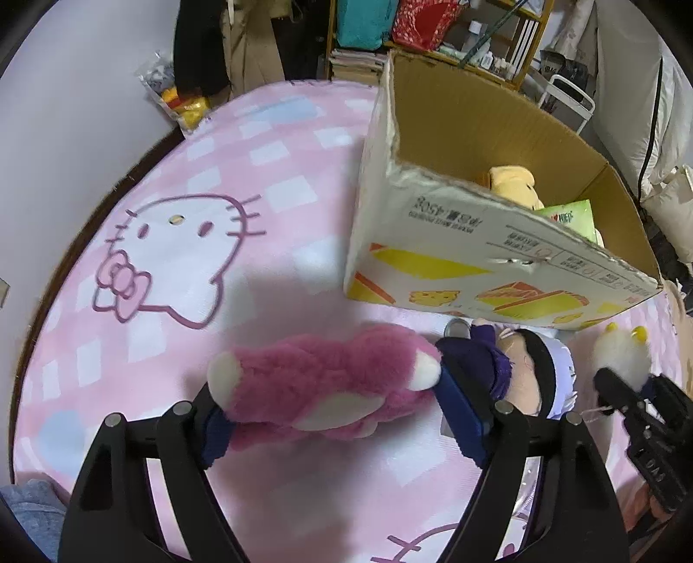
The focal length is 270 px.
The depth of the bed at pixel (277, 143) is 25 centimetres.
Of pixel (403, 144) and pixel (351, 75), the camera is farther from pixel (351, 75).
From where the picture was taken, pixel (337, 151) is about 24 centimetres away.
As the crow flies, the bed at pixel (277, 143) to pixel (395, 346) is 24 centimetres.
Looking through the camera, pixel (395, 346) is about 10 centimetres away.
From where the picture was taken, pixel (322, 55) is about 70 centimetres away.
